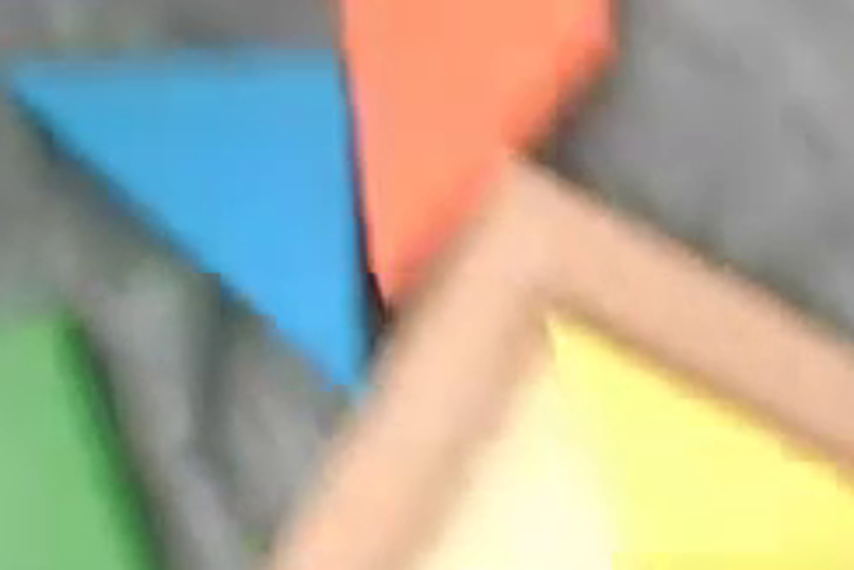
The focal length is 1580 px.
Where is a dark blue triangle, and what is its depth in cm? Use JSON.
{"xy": [225, 148], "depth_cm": 16.6}
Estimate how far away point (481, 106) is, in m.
0.16
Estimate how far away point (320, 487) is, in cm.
17.3
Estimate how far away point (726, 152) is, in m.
0.17
